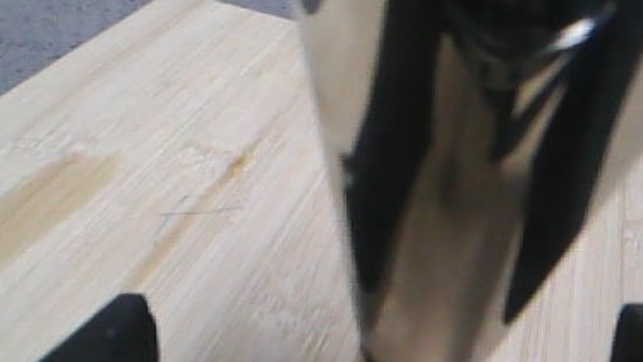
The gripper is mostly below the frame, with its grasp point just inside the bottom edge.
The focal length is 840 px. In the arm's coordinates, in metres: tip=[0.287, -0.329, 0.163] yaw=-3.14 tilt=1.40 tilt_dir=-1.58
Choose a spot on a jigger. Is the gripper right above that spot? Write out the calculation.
Jigger: at (492, 83)
Where the gripper would land: (387, 356)
Gap right in the image ≈ 0.001 m
Gap up in the image ≈ -0.030 m, ignoring height (the point only appears above the landing spot because of the viewpoint)
Image right, in the arm's axes = (cos(yaw), sin(yaw)) = (cos(-3.14), sin(-3.14)) = (-1.000, -0.002)
Image up, in the arm's axes = (-sin(yaw), cos(yaw)) = (0.002, -1.000)
Move = gap right · image right + gap up · image up = 0.001 · (-1.000, -0.002) + (-0.030) · (0.002, -1.000) = (-0.001, 0.030) m
Target = tip + move = (0.287, -0.329) + (-0.001, 0.030) = (0.286, -0.299) m
Distance to move = √((-0.001)² + 0.030²) = 0.030 m
Lined up (within 0.02 m)? 0.030 ≥ 0.02, so no
